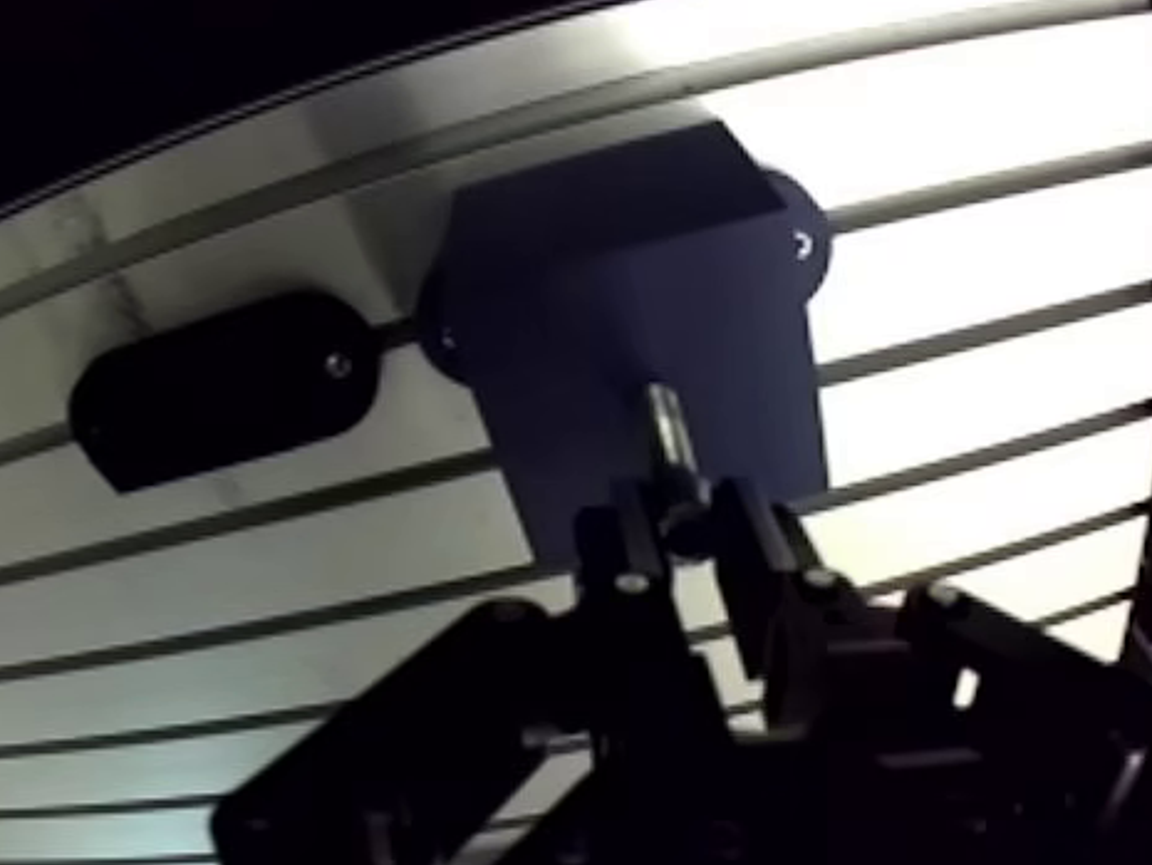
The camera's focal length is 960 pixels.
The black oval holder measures 4.4 cm across.
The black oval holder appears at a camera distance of 27.2 cm.
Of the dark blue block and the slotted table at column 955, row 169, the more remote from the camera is the slotted table.
